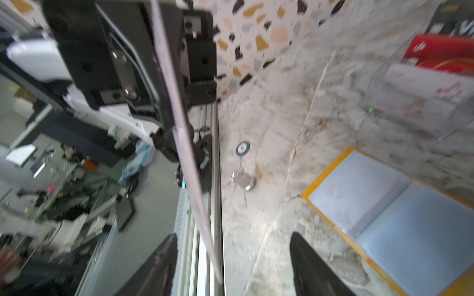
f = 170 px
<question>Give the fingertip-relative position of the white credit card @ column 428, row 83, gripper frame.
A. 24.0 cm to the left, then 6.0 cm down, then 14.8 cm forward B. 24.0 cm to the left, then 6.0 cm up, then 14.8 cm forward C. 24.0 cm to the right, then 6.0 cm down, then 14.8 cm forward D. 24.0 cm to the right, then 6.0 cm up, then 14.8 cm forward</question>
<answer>D</answer>
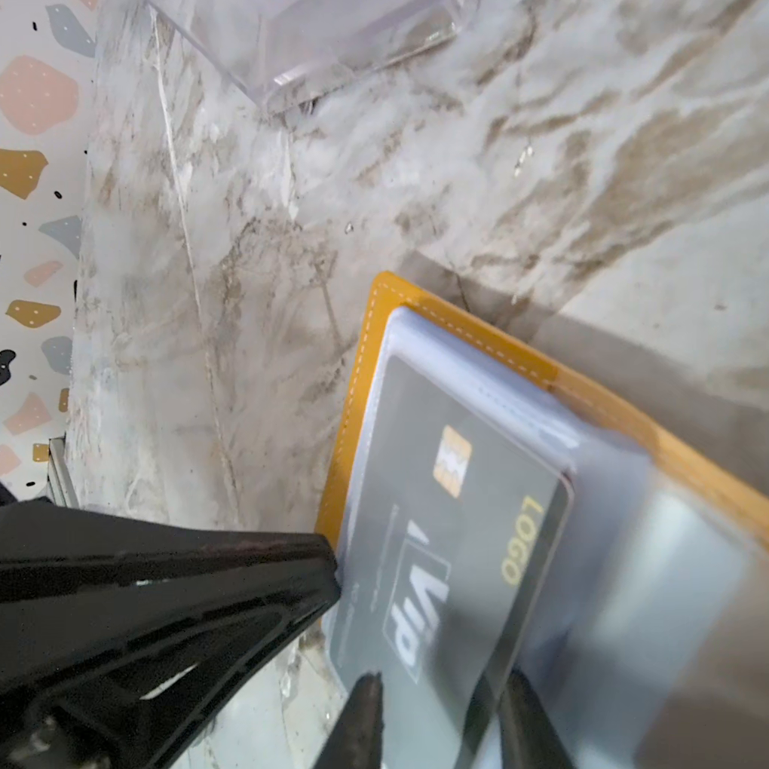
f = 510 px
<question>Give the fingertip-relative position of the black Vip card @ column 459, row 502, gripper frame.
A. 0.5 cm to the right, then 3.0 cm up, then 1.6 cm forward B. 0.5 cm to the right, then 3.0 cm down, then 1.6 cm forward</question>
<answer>A</answer>
